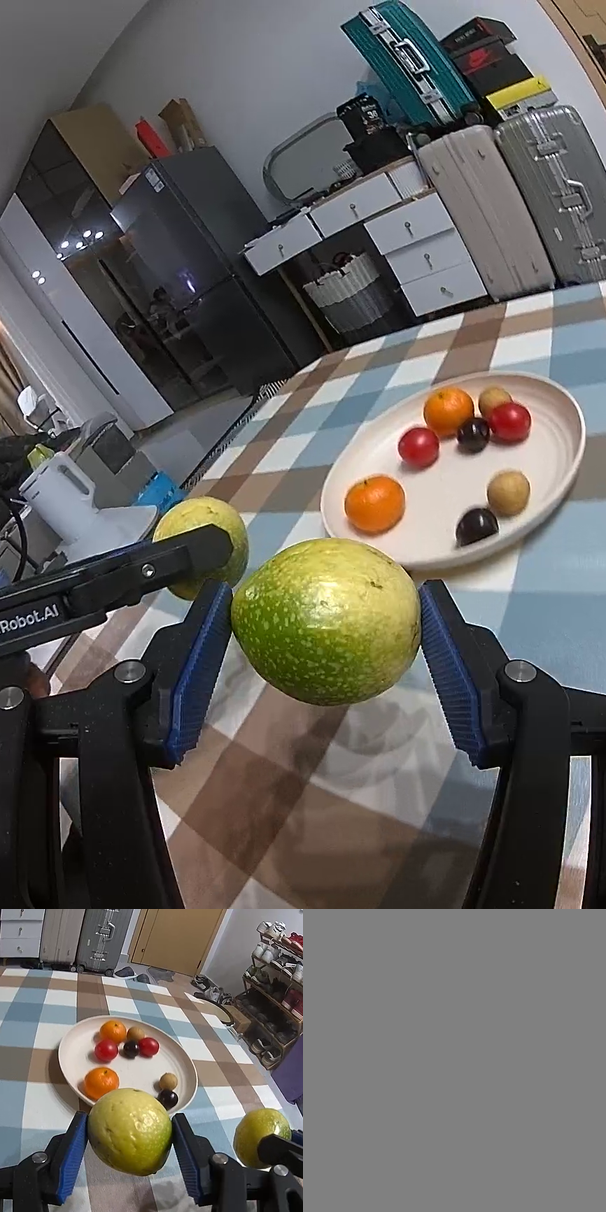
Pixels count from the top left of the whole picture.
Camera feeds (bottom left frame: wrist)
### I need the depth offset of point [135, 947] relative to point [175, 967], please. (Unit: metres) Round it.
-0.3

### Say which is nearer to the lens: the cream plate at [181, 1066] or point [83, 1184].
point [83, 1184]

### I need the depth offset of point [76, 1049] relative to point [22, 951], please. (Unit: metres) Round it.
-1.0

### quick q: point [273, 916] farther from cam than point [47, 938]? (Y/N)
Y

